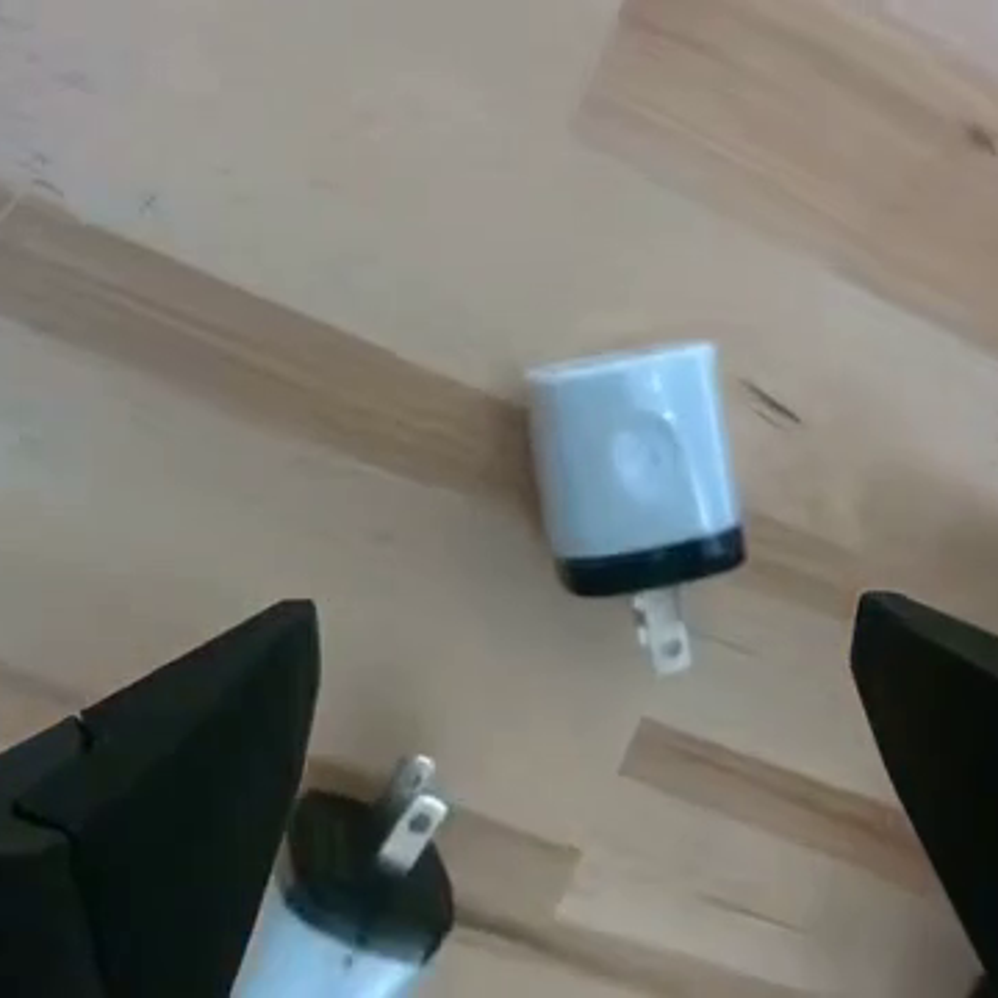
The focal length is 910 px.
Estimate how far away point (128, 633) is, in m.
0.154
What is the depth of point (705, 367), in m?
0.143
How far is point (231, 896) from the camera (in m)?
0.082
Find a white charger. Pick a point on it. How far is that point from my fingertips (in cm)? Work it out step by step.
Where the fingertips would meet: pixel (615, 652), depth ~ 10.9 cm
White charger: pixel (644, 528), depth ~ 14.1 cm
Forward = object depth - fingertip depth = 14.1 - 10.9 = 3.2 cm
Right of the fingertips ~ 0.8 cm
Down from the fingertips ~ -1.4 cm
Straight-line distance = sqrt(forward**2 + right**2 + down**2) = sqrt(3.2**2 + 0.8**2 + (-1.4)**2) = 3.6 cm
